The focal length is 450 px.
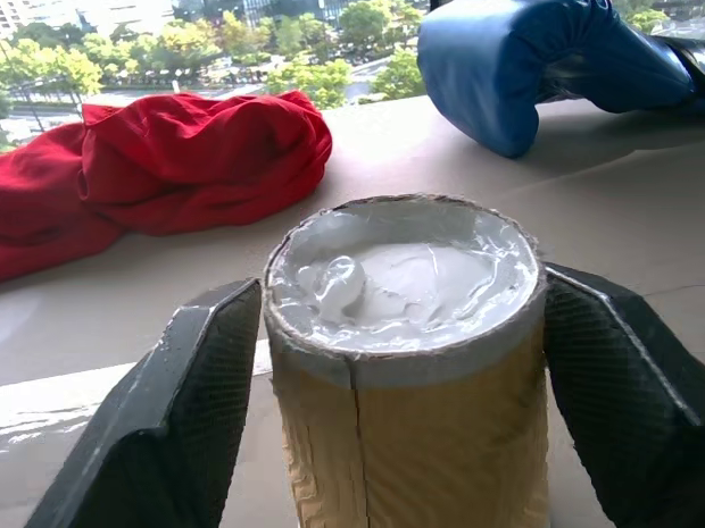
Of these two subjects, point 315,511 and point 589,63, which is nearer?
point 315,511

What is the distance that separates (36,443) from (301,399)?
14.1 cm

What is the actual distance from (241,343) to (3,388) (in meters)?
0.171

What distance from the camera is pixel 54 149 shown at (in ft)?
0.964

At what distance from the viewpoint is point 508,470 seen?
83 mm

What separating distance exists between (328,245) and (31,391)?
0.166 metres

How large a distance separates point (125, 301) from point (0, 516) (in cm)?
11.9

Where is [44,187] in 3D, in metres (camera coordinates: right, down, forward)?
(-0.189, -0.047, 0.271)

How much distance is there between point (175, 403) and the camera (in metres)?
0.059

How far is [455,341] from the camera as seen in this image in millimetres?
71

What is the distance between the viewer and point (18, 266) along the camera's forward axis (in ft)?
0.888

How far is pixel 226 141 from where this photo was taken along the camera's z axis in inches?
10.86

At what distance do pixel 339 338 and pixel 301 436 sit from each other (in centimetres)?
2.5

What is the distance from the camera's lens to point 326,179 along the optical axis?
0.345 meters

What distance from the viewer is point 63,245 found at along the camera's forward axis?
277 mm

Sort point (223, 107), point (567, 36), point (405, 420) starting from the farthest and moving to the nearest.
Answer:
point (223, 107) → point (567, 36) → point (405, 420)

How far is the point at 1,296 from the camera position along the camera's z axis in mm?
261

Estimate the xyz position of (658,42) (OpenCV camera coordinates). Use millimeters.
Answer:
(216, -157, 310)

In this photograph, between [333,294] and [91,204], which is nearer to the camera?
[333,294]

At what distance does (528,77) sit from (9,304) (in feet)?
1.120

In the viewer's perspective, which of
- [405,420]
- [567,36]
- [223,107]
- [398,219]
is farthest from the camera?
[223,107]

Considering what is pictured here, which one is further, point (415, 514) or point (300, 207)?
point (300, 207)

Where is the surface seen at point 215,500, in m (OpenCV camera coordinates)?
(-0.021, 0.037, 0.069)
